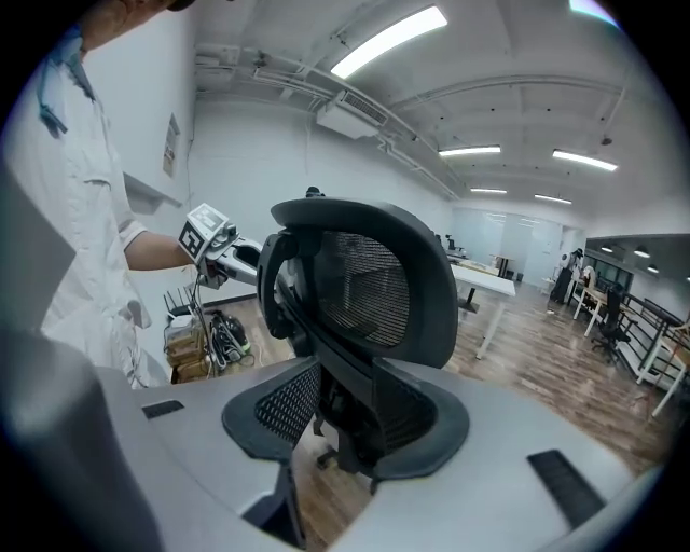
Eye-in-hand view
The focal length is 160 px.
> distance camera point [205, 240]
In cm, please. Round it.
22 cm
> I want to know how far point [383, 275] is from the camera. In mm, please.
149 mm
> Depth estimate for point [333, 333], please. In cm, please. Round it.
19 cm
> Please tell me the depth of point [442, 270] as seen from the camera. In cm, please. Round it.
12 cm
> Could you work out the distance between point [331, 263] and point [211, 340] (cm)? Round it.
137 cm
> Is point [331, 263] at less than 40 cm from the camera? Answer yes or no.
yes
